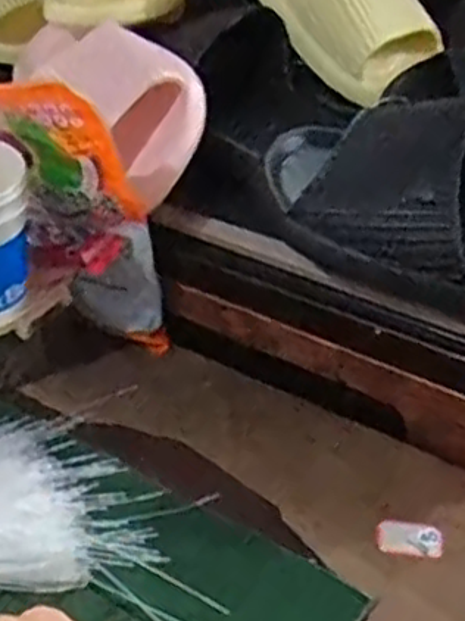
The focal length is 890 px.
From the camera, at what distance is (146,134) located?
0.601m

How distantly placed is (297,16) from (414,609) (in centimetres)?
43.1

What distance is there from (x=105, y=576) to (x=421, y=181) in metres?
0.270

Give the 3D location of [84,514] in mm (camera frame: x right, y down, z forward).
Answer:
(-83, 114, 491)

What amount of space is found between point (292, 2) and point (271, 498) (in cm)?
37.0

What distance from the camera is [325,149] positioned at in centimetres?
55.8

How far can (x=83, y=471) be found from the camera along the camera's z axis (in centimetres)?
50.9

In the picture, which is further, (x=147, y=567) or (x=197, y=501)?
(x=197, y=501)

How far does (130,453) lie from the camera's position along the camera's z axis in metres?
0.570

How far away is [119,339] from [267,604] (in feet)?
0.881

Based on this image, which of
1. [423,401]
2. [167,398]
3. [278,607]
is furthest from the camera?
[167,398]

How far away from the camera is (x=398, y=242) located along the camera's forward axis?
0.497 metres

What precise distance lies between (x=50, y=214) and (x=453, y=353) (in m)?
0.299

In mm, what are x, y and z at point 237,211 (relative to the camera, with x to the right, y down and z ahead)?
(3, -63, 587)

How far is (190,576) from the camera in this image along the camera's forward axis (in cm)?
47.4

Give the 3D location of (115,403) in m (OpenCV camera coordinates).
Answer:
(-0.081, 0.065, 0.616)

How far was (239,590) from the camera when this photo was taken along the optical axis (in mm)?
468

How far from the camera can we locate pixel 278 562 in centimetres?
48.5

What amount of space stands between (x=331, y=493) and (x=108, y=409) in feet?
0.554

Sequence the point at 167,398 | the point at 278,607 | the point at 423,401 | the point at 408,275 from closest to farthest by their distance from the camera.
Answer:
1. the point at 278,607
2. the point at 408,275
3. the point at 423,401
4. the point at 167,398

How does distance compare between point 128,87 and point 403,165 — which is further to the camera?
point 128,87

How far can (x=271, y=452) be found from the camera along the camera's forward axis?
0.572 meters

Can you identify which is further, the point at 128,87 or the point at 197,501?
the point at 128,87
